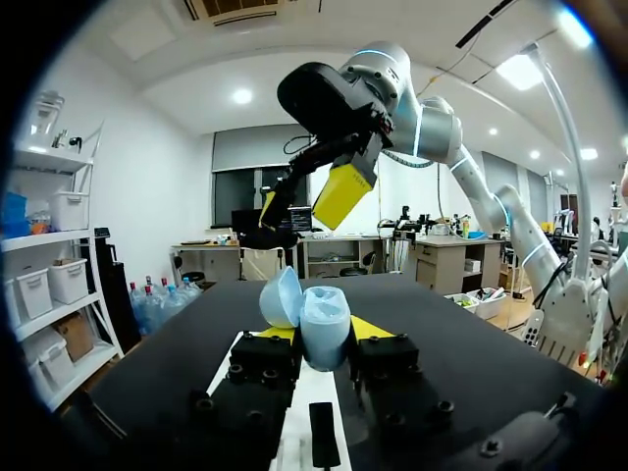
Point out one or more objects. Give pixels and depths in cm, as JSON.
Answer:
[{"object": "case", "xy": [324, 325], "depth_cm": 9.3}]

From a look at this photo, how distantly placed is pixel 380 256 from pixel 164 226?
289.8cm

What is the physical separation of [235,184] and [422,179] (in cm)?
289.3

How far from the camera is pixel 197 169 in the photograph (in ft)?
8.977

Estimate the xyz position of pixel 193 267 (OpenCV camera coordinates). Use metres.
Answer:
(-1.968, 0.418, 2.672)

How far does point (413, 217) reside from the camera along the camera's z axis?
9.408 feet

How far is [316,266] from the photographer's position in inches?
107.06

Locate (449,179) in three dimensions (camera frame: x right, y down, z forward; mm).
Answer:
(2087, -1004, 2857)

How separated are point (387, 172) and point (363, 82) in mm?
2933

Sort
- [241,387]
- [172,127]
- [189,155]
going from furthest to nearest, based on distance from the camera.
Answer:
1. [189,155]
2. [172,127]
3. [241,387]

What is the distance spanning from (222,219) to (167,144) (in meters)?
1.455

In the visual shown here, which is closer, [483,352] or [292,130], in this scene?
[483,352]

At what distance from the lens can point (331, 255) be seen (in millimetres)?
2837

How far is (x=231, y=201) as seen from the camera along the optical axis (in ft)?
9.611

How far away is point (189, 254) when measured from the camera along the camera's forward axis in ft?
8.698

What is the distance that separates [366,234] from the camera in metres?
2.738

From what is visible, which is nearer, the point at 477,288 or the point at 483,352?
the point at 483,352

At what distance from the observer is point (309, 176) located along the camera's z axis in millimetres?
2905
